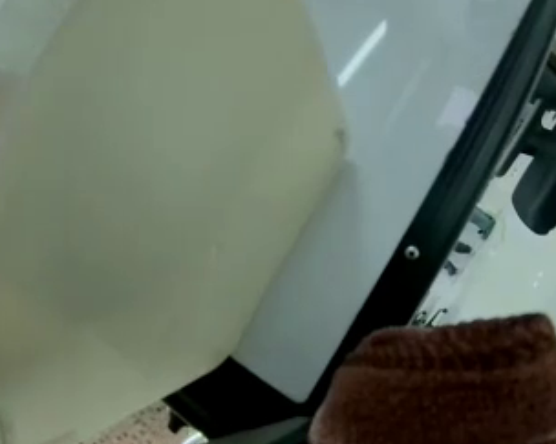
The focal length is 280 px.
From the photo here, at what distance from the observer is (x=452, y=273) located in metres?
2.955

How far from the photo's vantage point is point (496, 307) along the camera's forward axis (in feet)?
4.860

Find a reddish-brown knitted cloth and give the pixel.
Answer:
(443, 388)

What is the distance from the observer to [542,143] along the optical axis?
52.9cm

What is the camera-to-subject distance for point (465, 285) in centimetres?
240.4

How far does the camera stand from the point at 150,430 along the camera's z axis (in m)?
2.029

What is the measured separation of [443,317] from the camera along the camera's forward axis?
2.626m

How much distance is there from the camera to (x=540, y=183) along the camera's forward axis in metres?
0.599
